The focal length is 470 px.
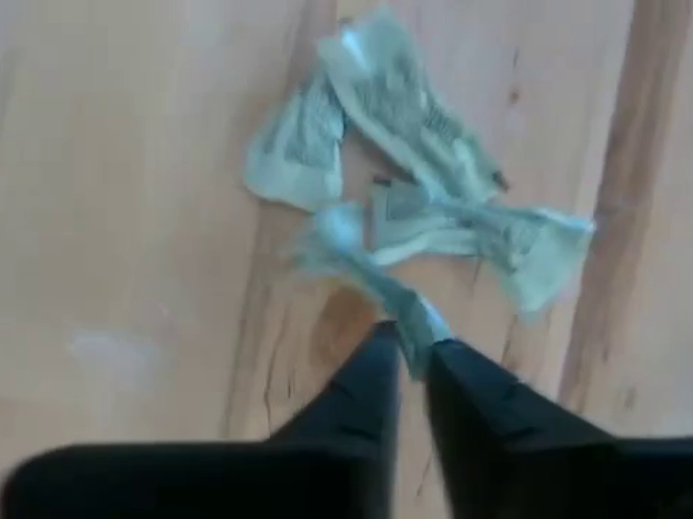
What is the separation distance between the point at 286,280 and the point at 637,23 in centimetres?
13.0

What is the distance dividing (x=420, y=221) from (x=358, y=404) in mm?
71

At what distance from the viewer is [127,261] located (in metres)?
0.14

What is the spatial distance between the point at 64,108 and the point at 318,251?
83mm

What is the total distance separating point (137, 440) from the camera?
5.23 inches

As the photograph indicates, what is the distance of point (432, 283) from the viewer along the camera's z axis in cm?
13.3

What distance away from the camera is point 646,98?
0.441 ft

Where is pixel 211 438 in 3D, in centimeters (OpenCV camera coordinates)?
(-3.8, 5.0, 13.2)

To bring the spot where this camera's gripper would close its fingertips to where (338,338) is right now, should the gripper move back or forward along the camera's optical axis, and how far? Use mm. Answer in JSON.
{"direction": "forward", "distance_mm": 25}

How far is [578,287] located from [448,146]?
5.6 centimetres

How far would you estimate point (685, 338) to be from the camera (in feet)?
0.43

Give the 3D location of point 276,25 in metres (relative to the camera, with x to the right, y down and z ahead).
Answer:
(-0.020, -0.068, 0.137)

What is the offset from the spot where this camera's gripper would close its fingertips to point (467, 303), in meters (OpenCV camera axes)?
(0.018, -0.006, 0.024)

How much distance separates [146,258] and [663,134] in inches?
6.11

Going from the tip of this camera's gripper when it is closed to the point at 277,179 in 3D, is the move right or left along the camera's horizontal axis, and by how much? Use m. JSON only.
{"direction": "left", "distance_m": 0.035}

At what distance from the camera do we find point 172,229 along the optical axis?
0.14 meters

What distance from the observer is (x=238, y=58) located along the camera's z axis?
5.38 inches

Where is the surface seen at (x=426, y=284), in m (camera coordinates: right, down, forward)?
(0.023, 0.007, 0.133)

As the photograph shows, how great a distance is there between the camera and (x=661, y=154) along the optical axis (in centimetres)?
13.3

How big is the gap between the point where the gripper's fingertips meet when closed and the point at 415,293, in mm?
21

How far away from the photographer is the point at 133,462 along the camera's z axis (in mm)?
36
